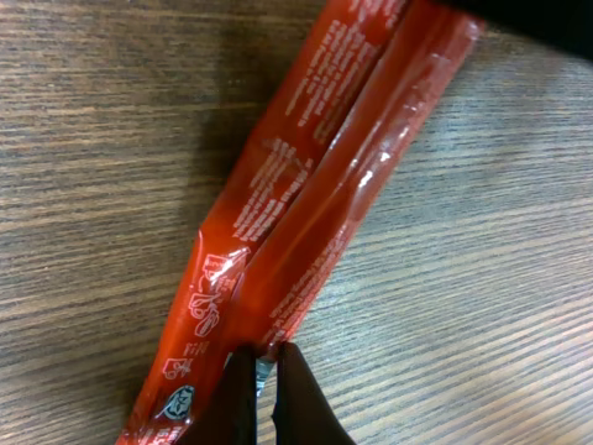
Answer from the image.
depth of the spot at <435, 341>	13.4 centimeters.
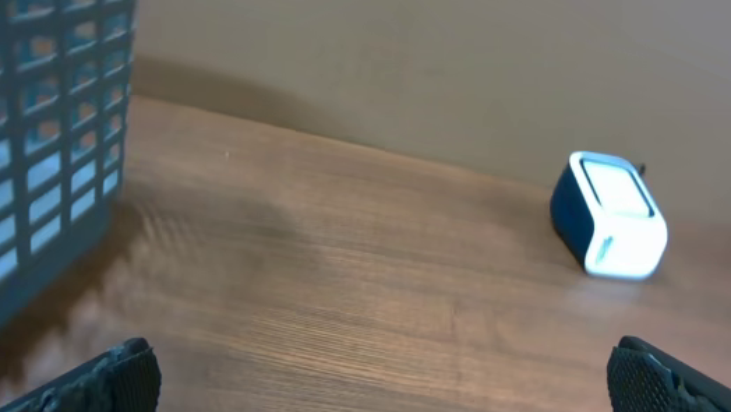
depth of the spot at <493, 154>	62.1 centimeters.
